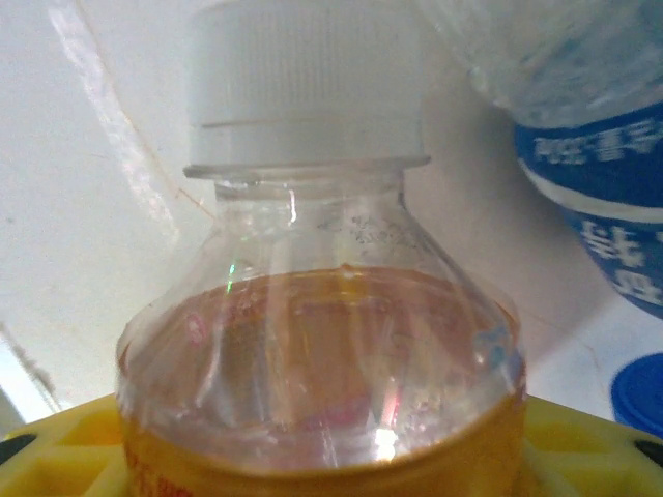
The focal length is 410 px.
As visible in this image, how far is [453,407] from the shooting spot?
75 mm

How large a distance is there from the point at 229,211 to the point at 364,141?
0.035 m

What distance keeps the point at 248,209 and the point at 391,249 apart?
0.035 m

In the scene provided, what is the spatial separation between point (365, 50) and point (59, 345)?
100mm

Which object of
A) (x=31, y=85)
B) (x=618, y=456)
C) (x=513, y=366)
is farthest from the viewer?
(x=513, y=366)

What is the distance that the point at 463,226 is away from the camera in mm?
99

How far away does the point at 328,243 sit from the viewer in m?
0.095

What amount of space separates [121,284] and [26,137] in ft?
0.124

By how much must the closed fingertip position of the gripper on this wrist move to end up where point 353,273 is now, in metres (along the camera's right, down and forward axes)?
(0.004, -0.028, 0.003)

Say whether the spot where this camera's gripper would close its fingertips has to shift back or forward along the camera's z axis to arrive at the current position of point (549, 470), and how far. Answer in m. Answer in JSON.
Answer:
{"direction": "back", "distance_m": 0.037}

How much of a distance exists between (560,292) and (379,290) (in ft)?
0.163

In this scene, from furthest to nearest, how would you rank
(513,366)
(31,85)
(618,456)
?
(513,366) → (31,85) → (618,456)

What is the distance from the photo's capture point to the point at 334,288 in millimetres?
93

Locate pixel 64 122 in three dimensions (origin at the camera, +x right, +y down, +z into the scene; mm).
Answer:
(-57, -27, 87)

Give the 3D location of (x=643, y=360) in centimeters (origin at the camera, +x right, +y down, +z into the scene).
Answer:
(7.8, 2.8, 10.0)

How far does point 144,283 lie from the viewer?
9.8 cm

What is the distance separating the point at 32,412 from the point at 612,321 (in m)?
0.156

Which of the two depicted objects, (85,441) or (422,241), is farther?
(422,241)

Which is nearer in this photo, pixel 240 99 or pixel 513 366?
pixel 240 99

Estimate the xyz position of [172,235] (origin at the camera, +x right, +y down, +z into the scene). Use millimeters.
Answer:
(-37, -3, 95)

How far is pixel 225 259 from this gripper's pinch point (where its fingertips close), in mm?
41

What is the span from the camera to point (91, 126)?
0.288 ft

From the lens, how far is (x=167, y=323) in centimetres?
9.4

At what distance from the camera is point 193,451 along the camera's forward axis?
5.6 cm

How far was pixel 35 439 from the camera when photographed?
0.207 feet

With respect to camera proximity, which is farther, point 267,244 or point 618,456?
point 267,244

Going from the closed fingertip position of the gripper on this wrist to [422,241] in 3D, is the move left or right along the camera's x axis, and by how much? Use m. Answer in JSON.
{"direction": "right", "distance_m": 0.021}
